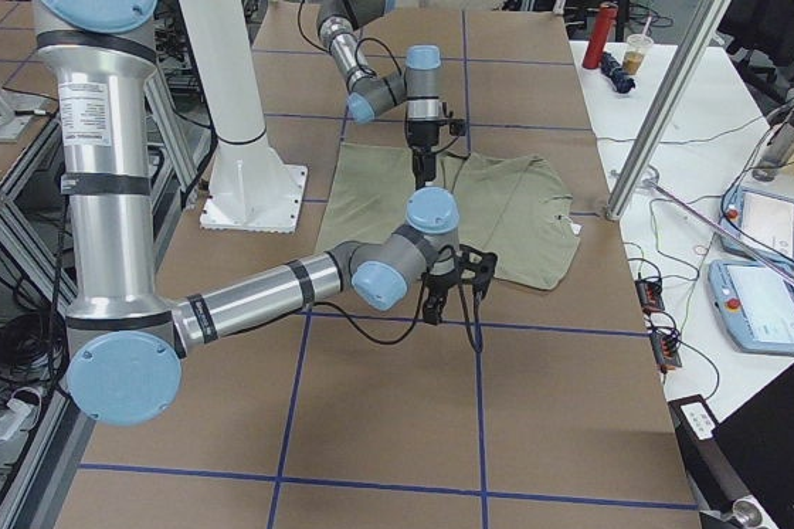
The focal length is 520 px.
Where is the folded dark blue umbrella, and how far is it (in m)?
(611, 67), 2.029 m
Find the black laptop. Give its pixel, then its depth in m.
(770, 458), 0.897 m
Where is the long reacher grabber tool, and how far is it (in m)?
(651, 180), 1.686 m
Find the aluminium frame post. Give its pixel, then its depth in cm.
(705, 21), 102.1 cm
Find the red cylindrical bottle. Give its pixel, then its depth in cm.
(601, 31), 195.7 cm
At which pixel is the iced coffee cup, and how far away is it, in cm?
(634, 51), 202.4 cm
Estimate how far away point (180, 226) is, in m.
1.41
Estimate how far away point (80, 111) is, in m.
0.55
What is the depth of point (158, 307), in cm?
61.7
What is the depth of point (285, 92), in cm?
179.0
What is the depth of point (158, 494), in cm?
100.3
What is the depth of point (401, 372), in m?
1.16
